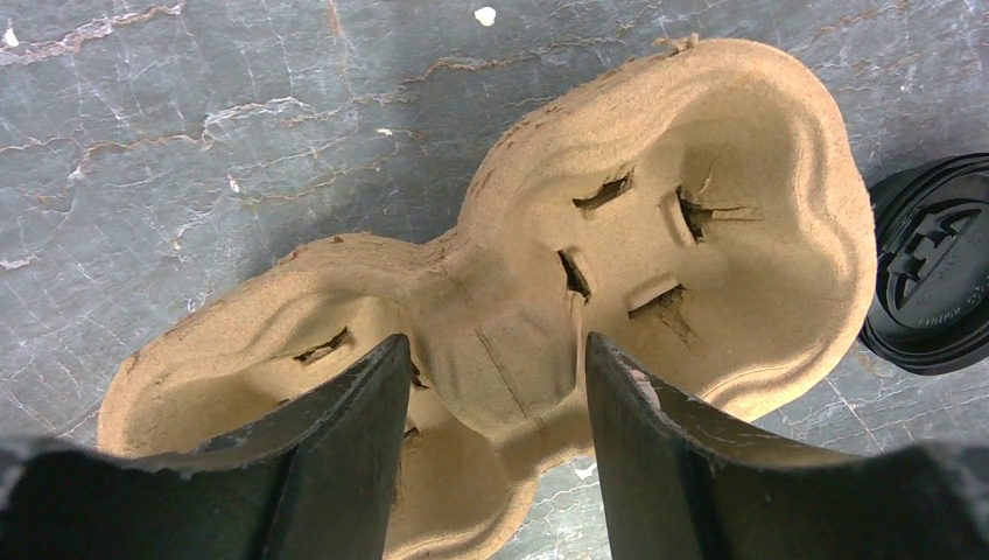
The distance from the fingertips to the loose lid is 19.4 centimeters.
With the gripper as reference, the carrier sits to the right.
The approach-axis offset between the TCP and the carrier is 4.0 centimeters.
